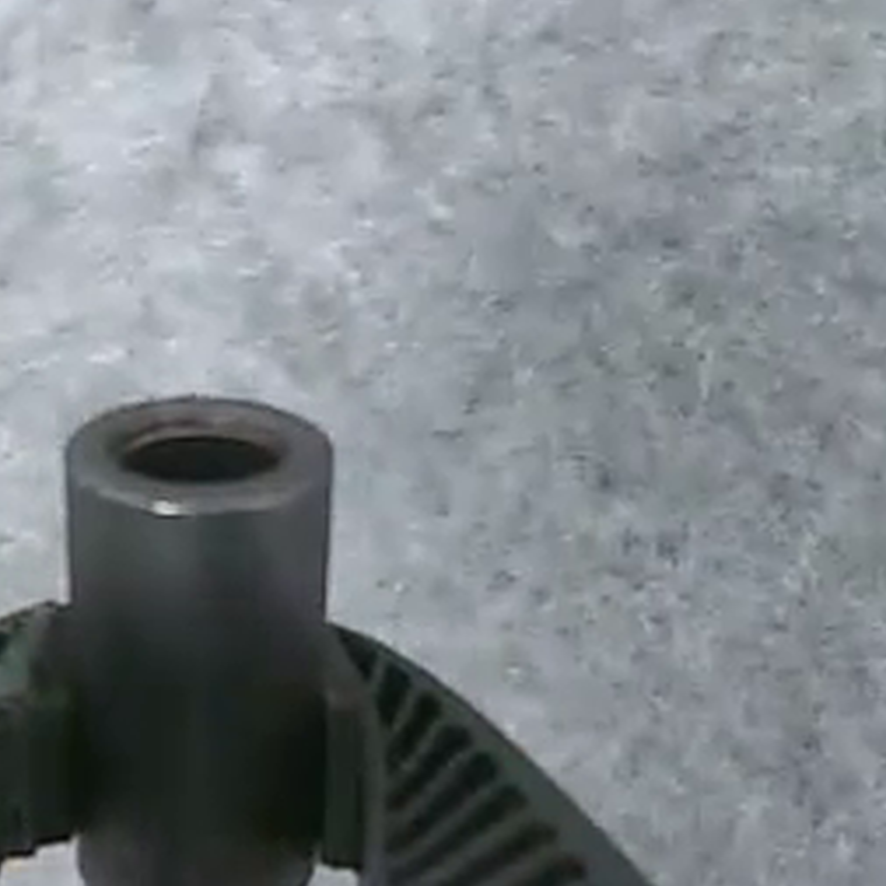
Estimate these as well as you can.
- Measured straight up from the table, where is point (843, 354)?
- Roughly 0.0 cm.
